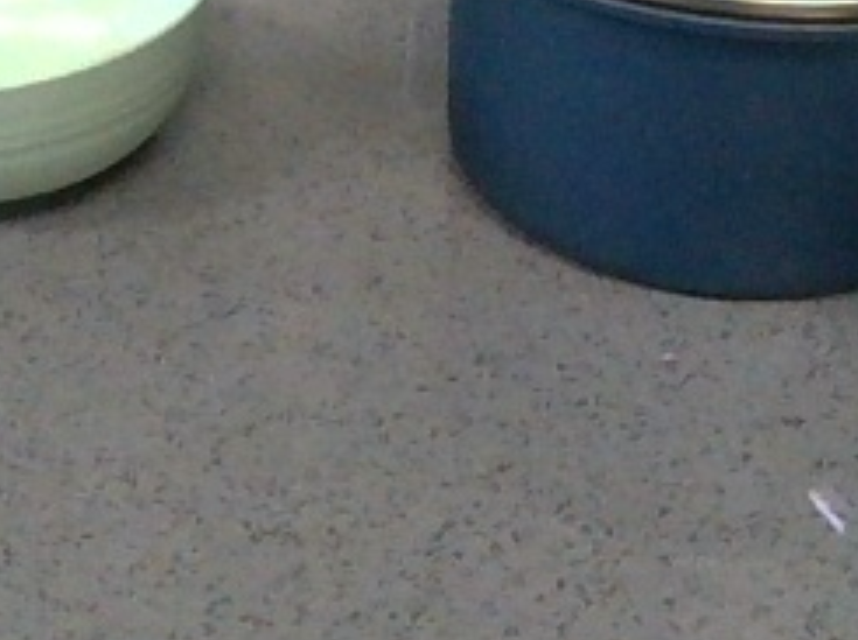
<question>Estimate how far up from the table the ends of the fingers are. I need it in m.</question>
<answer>0.151 m.</answer>
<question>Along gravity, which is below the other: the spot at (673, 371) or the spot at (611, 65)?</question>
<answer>The spot at (673, 371).</answer>
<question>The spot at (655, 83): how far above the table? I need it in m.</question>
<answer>0.064 m.</answer>
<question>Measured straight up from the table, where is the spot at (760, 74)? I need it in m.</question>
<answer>0.071 m.</answer>
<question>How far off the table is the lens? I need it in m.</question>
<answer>0.222 m.</answer>
